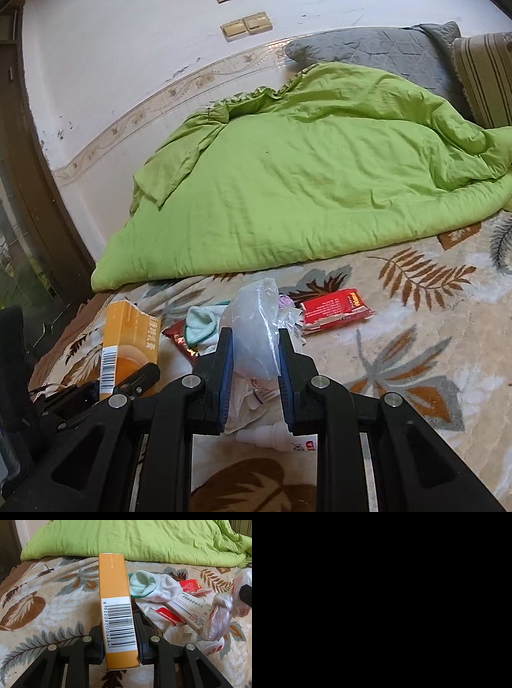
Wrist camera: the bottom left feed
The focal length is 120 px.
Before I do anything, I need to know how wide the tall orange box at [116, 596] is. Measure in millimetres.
The real width of the tall orange box at [116, 596] is roughly 24 millimetres.

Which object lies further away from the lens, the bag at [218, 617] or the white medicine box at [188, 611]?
When the bag at [218, 617] and the white medicine box at [188, 611] are compared by camera distance, the farther is the white medicine box.

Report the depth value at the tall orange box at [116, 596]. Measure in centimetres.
The camera sees the tall orange box at [116, 596] at a depth of 9.3 centimetres.

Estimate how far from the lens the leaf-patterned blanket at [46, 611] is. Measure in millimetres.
Measured from the camera, the leaf-patterned blanket at [46, 611] is 214 millimetres away.

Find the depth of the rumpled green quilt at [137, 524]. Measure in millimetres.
The rumpled green quilt at [137, 524] has a depth from the camera of 375 millimetres.

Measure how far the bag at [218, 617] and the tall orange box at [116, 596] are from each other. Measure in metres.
The Euclidean distance from the bag at [218, 617] to the tall orange box at [116, 596] measures 0.103 metres.

